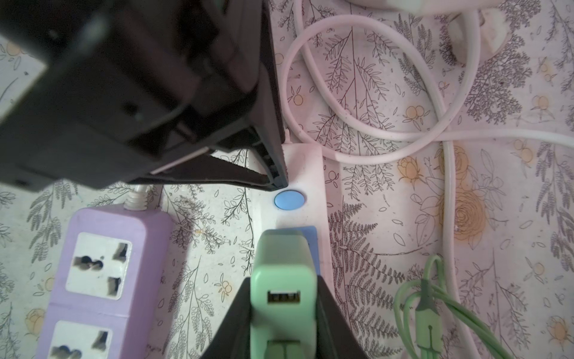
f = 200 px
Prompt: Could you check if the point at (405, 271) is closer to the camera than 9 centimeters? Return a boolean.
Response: False

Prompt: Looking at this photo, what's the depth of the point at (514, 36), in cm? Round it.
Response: 18 centimeters.

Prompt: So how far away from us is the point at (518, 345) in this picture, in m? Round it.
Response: 0.16 meters.

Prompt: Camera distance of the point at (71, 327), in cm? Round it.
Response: 12 centimeters.

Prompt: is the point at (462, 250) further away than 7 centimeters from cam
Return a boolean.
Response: True

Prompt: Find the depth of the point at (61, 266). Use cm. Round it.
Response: 12 centimeters.

